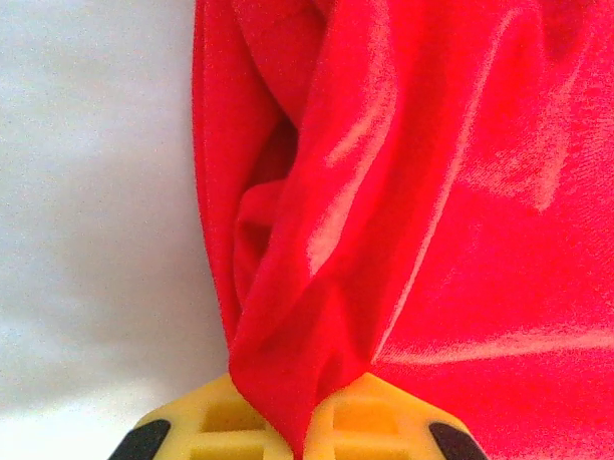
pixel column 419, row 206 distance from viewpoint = 95 millimetres.
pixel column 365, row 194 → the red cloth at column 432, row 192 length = 16 millimetres.
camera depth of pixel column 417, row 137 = 97 millimetres.
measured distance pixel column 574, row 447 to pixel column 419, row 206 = 106 millimetres.
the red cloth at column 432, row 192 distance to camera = 96 millimetres.
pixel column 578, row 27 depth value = 117 millimetres.
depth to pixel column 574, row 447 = 131 millimetres.
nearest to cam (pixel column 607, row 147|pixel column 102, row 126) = Pixel column 102, row 126.
